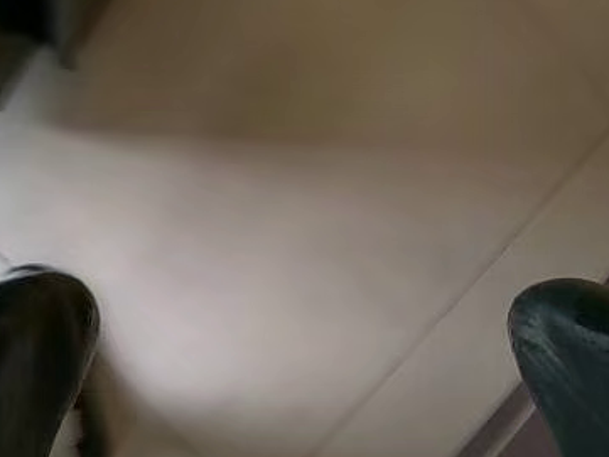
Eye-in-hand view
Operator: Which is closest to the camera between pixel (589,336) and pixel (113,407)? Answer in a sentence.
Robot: Out of pixel (589,336) and pixel (113,407), closest to the camera is pixel (589,336).
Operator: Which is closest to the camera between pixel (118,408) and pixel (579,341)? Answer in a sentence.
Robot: Out of pixel (118,408) and pixel (579,341), closest to the camera is pixel (579,341).
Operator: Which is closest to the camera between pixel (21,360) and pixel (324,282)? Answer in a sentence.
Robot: Out of pixel (21,360) and pixel (324,282), closest to the camera is pixel (21,360).
